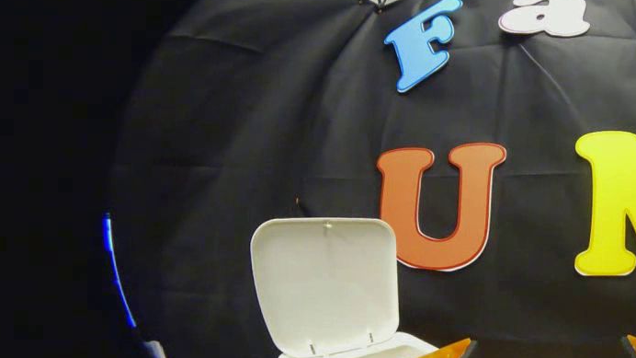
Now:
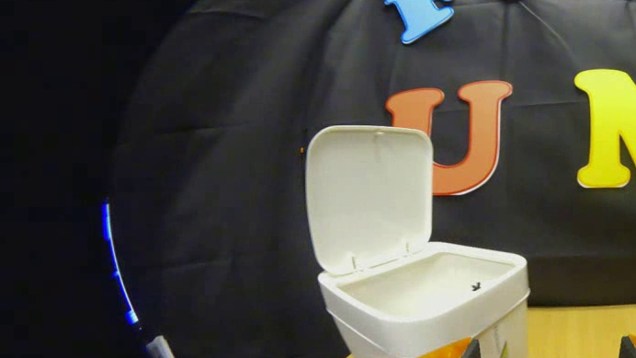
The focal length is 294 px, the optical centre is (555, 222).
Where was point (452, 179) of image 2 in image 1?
[441, 253]
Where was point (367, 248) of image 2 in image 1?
[326, 336]
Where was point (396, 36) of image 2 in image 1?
[392, 83]
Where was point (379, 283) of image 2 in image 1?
out of view
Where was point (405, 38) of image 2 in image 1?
[400, 86]
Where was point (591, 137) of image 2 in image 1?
[592, 216]
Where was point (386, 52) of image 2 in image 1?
[381, 101]
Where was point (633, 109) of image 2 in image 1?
out of view
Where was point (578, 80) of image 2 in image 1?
[580, 146]
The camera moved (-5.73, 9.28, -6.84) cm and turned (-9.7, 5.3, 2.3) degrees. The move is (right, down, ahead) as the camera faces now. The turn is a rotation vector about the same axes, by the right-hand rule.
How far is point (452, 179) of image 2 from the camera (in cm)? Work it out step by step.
Match in image 1: (441, 253)
Lens distortion: too large to triangulate
Depth by eye ~ 60.7 cm
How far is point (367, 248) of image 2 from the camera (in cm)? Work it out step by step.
Match in image 1: (326, 336)
Lens distortion: too large to triangulate
Depth by eye ~ 31.0 cm
